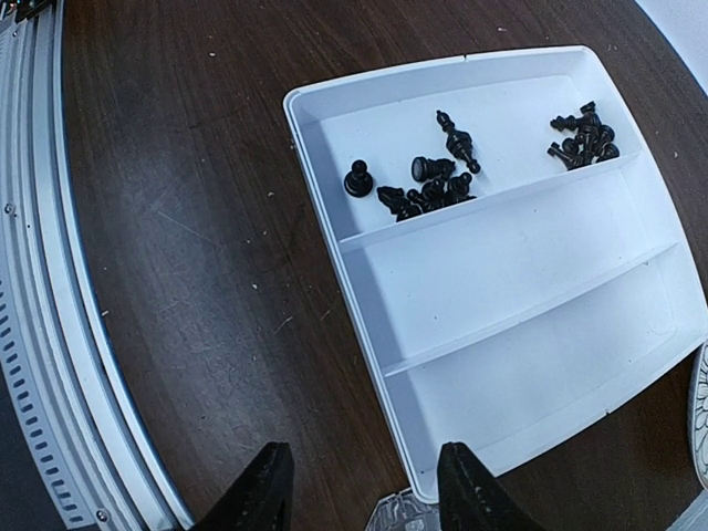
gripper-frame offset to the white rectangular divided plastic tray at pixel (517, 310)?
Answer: 10.6 centimetres right, 4.0 centimetres down, 14.7 centimetres forward.
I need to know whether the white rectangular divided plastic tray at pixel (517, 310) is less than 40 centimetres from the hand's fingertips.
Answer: Yep.
